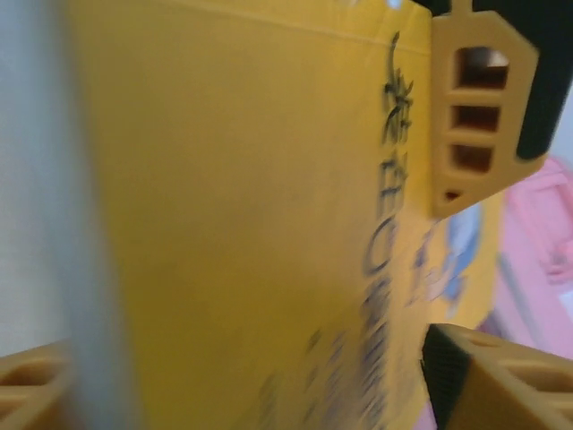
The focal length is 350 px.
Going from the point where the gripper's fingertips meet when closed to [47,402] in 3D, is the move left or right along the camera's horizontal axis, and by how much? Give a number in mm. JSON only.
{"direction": "left", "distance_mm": 40}

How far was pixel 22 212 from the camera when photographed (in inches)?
7.84

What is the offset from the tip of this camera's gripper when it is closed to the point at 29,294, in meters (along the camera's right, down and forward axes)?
(-0.139, 0.007, 0.091)

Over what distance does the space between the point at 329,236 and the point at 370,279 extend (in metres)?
0.02

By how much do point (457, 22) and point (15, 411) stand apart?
11.4cm

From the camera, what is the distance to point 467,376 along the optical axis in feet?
0.24

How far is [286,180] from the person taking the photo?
0.06 metres

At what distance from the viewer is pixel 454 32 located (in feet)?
0.27

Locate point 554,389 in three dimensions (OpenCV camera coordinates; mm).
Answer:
(53, 35, 69)

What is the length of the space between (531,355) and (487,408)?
0.053 feet

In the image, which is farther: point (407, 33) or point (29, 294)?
point (29, 294)

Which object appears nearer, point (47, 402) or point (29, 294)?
point (47, 402)

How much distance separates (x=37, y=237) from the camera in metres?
0.20

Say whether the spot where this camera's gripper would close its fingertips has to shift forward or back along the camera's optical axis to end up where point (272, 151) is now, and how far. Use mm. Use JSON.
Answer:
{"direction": "back", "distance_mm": 36}

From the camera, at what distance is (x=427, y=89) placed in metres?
0.09

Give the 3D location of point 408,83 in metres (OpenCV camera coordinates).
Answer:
(0.028, -0.030, 0.080)

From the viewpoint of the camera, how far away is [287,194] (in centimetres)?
6.1

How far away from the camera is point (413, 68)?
80 mm

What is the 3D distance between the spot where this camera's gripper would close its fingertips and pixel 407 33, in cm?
8.1

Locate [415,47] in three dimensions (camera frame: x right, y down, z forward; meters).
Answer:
(0.029, -0.038, 0.078)

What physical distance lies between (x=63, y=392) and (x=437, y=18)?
0.11 meters

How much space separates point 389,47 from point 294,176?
0.04m

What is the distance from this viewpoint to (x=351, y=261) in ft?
0.25
